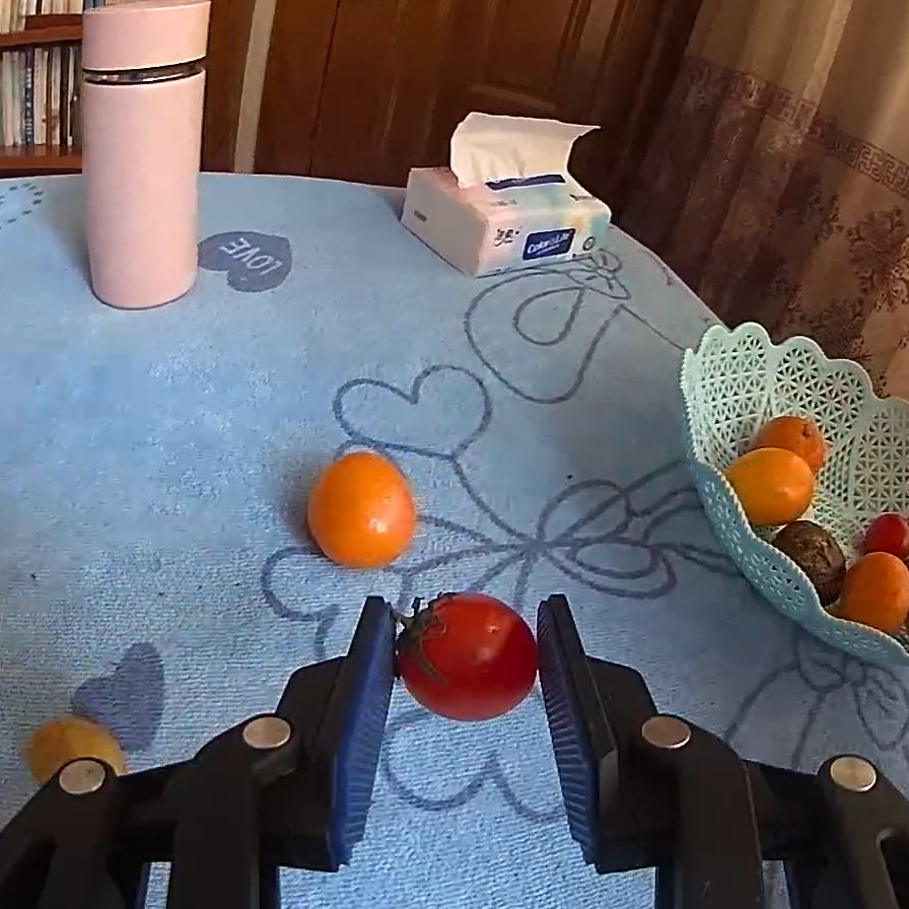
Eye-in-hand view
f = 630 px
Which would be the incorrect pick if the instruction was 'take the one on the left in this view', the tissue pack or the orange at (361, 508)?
The tissue pack
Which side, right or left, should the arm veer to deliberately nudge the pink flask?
Left
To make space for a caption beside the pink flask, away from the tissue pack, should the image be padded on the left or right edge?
Left
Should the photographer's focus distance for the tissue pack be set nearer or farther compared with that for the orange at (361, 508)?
Farther
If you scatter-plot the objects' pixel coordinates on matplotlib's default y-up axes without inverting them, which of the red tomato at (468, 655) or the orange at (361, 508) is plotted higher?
The red tomato
